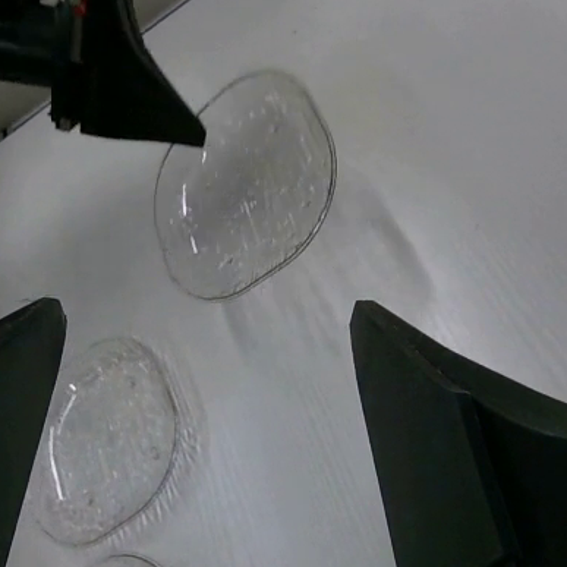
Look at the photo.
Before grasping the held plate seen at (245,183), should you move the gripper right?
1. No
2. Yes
2.
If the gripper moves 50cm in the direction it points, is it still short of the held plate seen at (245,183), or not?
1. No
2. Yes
1.
